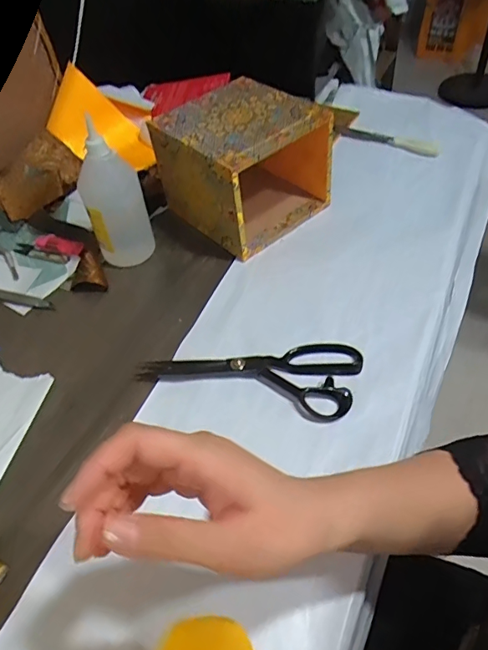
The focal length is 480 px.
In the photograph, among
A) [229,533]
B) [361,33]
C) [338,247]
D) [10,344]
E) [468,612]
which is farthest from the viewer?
[361,33]

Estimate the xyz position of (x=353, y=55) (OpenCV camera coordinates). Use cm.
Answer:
(32.8, -80.3, 142.9)

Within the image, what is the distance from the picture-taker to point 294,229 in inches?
27.30

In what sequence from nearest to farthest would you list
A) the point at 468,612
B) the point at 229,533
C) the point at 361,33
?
the point at 229,533
the point at 468,612
the point at 361,33

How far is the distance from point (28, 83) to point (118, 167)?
37.3 cm

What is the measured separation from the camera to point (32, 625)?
1.278 feet

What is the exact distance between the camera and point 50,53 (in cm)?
80.5

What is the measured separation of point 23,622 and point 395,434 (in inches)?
14.67

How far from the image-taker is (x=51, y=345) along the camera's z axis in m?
0.586

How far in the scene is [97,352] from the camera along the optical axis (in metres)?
0.569

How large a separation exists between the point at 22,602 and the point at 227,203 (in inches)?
18.21

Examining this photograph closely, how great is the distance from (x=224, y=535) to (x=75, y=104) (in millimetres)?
815

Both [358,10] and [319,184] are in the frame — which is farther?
[358,10]

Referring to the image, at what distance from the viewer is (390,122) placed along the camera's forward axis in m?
0.937

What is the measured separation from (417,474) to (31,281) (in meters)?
0.553

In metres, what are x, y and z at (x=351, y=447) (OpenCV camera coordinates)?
(0.106, 0.121, 0.474)

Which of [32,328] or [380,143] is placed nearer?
[32,328]

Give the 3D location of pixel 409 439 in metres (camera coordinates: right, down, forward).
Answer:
(0.170, 0.117, 0.491)

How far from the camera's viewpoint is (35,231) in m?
0.738

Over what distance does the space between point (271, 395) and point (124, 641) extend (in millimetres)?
254

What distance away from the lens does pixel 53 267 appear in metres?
0.680

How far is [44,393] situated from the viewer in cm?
54.4

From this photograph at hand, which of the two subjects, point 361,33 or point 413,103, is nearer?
point 413,103
